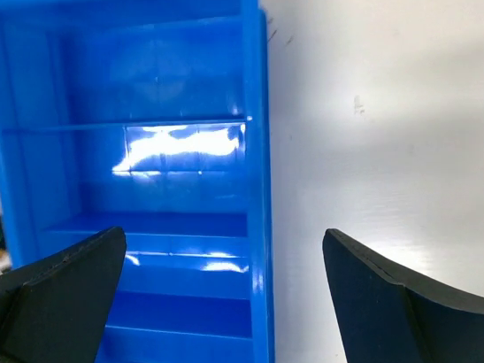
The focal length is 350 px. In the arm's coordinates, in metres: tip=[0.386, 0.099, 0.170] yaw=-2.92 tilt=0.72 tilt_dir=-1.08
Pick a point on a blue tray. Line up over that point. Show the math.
Blue tray: pixel (125, 98)
Spot straight below the gripper: (253, 201)
Error right in the picture ≈ -0.128 m
Error up in the picture ≈ 0.071 m
Picture right, in the arm's axes = (cos(yaw), sin(yaw)) = (cos(-2.92), sin(-2.92)) = (-0.976, -0.220)
Picture up, in the arm's axes = (-sin(yaw), cos(yaw)) = (0.220, -0.976)
Move = error right × picture right + error up × picture up = -0.128 × (-0.976, -0.220) + 0.071 × (0.220, -0.976) = (0.141, -0.041) m
Goal = tip + move = (0.386, 0.099) + (0.141, -0.041) = (0.527, 0.058) m
Distance to move = √(0.141² + (-0.041)²) = 0.147 m
Lined up before moving (within 0.02 m)? 0.147 ≥ 0.02, so no
